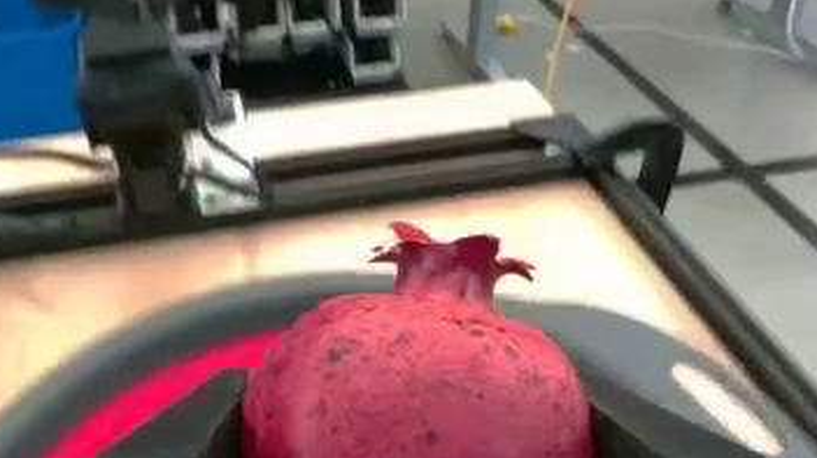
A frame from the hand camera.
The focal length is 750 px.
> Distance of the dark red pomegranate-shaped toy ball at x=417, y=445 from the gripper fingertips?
roughly 3.0 cm
